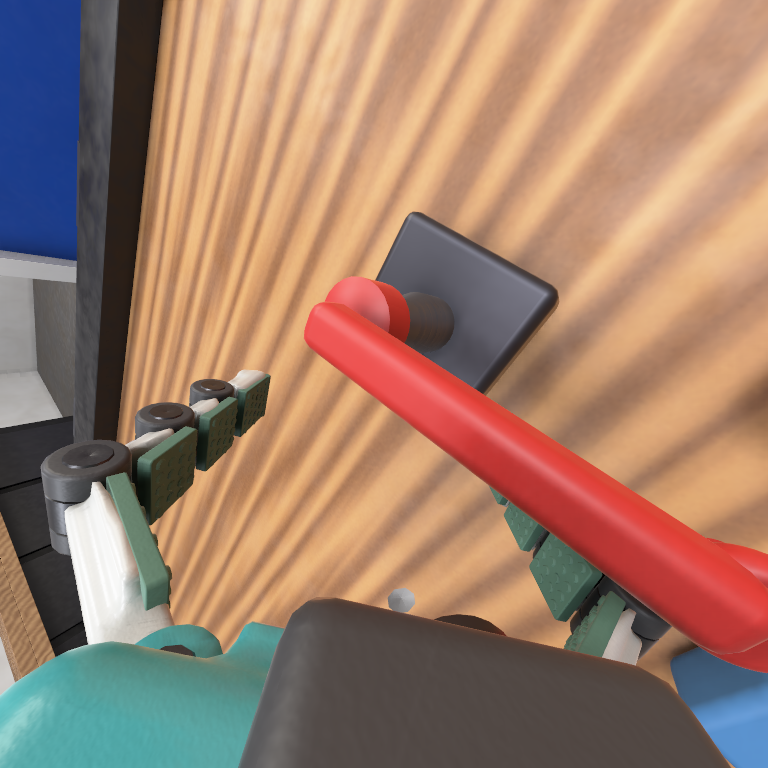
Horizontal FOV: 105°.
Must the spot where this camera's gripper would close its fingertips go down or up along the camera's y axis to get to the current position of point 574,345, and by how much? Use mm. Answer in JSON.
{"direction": "up", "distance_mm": 49}

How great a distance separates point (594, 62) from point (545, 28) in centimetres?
4.2

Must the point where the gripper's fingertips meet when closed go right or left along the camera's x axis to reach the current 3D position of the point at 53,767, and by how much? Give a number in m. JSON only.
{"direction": "left", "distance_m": 0.026}

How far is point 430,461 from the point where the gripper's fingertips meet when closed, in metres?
0.15

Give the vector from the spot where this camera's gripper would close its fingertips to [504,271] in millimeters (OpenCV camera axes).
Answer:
(69, -84, 16)

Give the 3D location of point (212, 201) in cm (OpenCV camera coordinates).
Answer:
(-23.1, -24.5, 39.3)

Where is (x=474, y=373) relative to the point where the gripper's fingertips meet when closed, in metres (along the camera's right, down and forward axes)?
(0.057, -0.028, 0.033)

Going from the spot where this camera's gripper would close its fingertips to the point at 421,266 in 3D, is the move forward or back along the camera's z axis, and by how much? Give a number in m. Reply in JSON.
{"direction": "forward", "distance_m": 0.040}

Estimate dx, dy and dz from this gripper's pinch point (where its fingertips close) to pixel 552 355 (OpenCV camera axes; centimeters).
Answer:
(12.6, -4.2, 6.8)

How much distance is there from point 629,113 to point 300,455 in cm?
41.6

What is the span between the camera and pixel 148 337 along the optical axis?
1.819ft

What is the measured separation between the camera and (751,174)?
15.6cm

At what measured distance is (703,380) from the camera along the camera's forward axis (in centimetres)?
17.7

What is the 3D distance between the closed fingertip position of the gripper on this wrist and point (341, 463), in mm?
215

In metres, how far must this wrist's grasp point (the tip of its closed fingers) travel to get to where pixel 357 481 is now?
0.21

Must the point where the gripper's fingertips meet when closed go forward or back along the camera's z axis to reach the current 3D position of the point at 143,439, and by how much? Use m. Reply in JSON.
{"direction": "back", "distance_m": 0.068}

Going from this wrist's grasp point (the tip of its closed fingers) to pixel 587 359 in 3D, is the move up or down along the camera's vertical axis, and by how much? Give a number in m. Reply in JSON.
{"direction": "up", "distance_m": 0.038}

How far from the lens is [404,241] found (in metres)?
0.19

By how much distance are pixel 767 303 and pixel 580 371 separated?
0.09 m

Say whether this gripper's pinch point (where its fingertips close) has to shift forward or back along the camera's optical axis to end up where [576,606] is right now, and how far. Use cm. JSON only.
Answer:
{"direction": "back", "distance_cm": 6.2}
